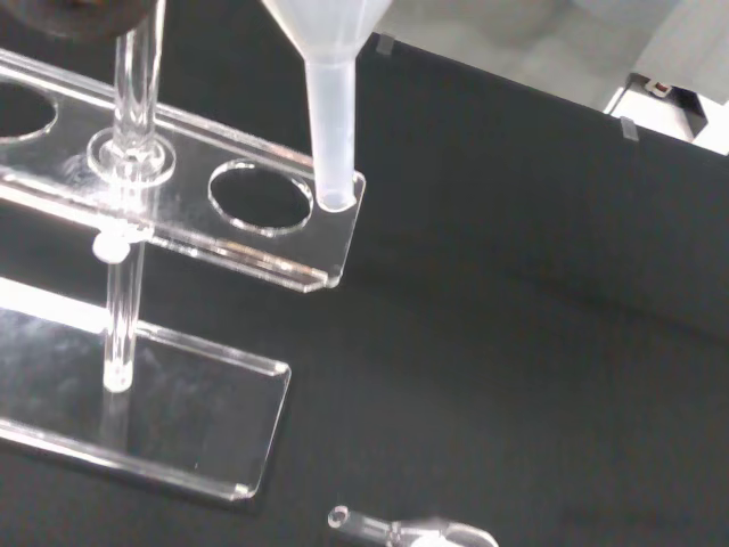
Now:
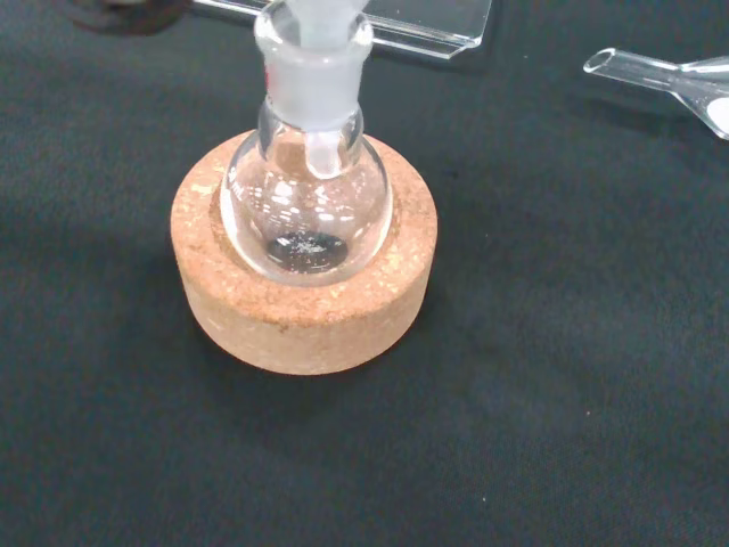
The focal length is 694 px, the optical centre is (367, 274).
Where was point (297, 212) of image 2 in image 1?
out of view
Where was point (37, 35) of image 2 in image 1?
out of view
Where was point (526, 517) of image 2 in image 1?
out of view
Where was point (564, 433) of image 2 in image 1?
out of view
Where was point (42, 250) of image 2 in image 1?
out of view
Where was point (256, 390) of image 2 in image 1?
out of view
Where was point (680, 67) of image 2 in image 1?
[391, 526]
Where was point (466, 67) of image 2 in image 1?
[244, 508]
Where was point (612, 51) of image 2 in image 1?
[345, 512]
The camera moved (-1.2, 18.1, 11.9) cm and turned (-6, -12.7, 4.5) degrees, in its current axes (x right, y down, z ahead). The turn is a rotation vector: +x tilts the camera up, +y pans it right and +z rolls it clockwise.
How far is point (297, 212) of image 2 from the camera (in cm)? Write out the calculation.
Match in image 1: out of view, so can't triangulate
Estimated depth ≈ 18.7 cm
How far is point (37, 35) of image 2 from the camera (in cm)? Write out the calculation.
Match in image 1: out of view, so can't triangulate
Estimated depth ≈ 28.5 cm
